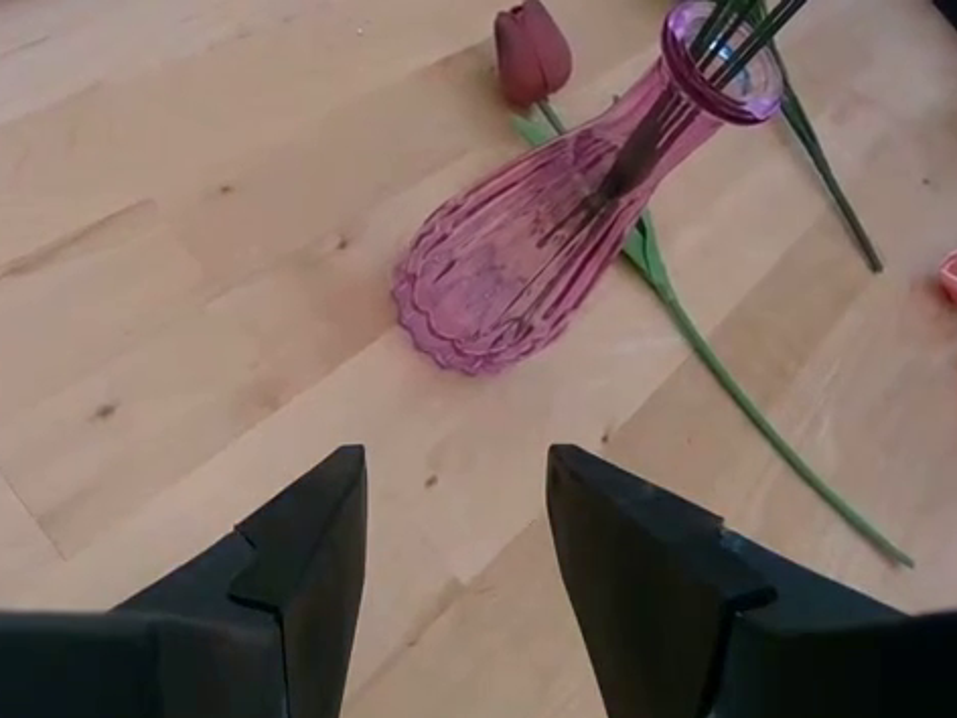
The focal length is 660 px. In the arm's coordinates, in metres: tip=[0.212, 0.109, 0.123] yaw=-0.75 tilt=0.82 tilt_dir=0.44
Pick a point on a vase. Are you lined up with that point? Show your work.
Vase: pixel (516, 246)
Where the gripper would land if it went straight down: (283, 567)
Offset right in the image ≈ 0.056 m
Offset up in the image ≈ 0.100 m
Image right, in the arm's axes = (cos(yaw), sin(yaw)) = (cos(-0.75), sin(-0.75)) = (0.732, -0.682)
Image up, in the arm's axes = (-sin(yaw), cos(yaw)) = (0.682, 0.732)
Move = offset right × image right + offset up × image up = 0.056 × (0.732, -0.682) + 0.100 × (0.682, 0.732) = (0.109, 0.035) m
Target = tip + move = (0.212, 0.109) + (0.109, 0.035) = (0.321, 0.144) m
Distance to move = √(0.109² + 0.035²) = 0.114 m
Lined up (within 0.02 m)? 0.114 ≥ 0.02, so no
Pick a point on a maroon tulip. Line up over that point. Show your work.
Maroon tulip: pixel (534, 49)
Where the gripper would land if it went straight down: (283, 567)
Offset right in the image ≈ 0.097 m
Offset up in the image ≈ 0.242 m
Image right, in the arm's axes = (cos(yaw), sin(yaw)) = (cos(-0.75), sin(-0.75)) = (0.732, -0.682)
Image up, in the arm's axes = (-sin(yaw), cos(yaw)) = (0.682, 0.732)
Move = offset right × image right + offset up × image up = 0.097 × (0.732, -0.682) + 0.242 × (0.682, 0.732) = (0.236, 0.111) m
Target = tip + move = (0.212, 0.109) + (0.236, 0.111) = (0.448, 0.220) m
Distance to move = √(0.236² + 0.111²) = 0.261 m
Already lined up (within 0.02 m)? 0.261 ≥ 0.02, so no
